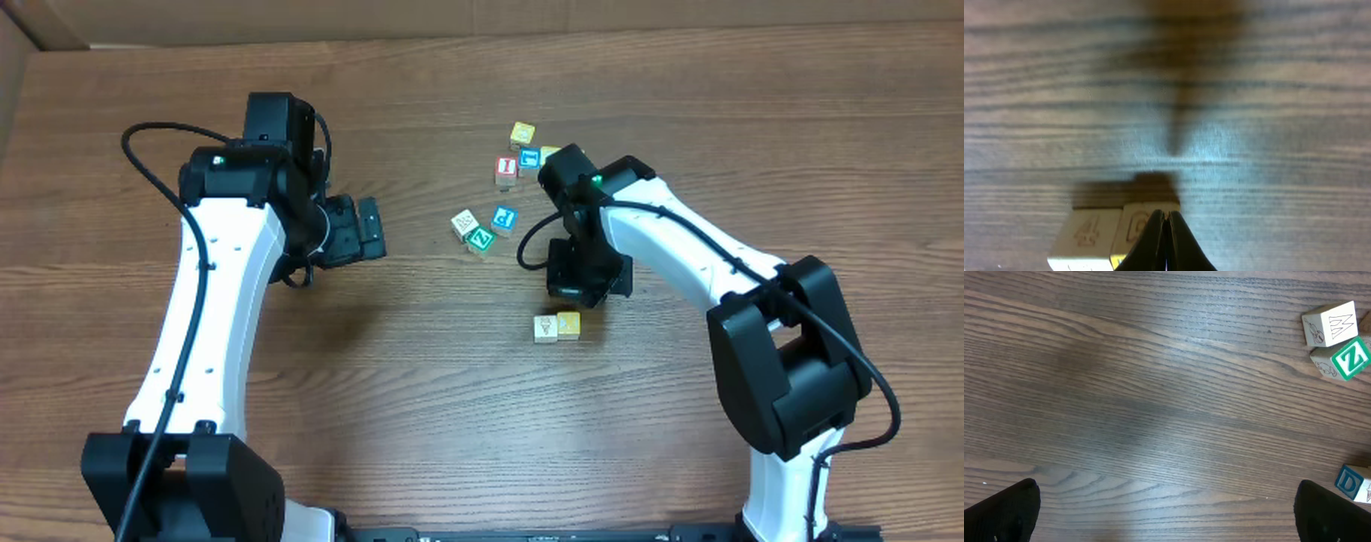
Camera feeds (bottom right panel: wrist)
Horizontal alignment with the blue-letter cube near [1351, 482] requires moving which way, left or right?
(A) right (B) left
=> A
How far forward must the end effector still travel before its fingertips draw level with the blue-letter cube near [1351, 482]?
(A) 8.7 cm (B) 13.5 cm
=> B
